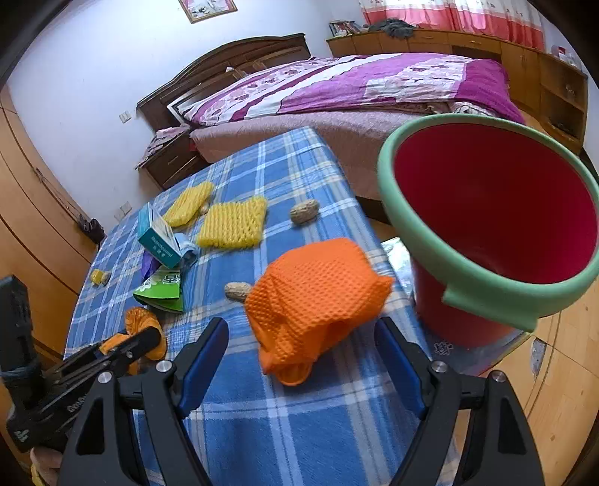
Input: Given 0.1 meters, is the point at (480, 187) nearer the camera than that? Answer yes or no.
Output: No.
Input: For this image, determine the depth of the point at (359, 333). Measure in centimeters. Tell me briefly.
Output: Relative to the camera, the point at (359, 333) sits at a depth of 13.2 centimeters.
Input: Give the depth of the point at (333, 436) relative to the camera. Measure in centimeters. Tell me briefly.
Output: The depth of the point at (333, 436) is 9.8 centimeters.
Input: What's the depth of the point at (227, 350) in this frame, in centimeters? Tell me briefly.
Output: The z-distance from the camera to the point at (227, 350) is 15.2 centimeters.
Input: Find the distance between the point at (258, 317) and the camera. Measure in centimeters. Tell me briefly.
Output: Relative to the camera, the point at (258, 317) sits at a depth of 13.3 centimeters.
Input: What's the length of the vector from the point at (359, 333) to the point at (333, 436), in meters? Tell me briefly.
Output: Between the point at (359, 333) and the point at (333, 436), the distance is 0.065 meters.
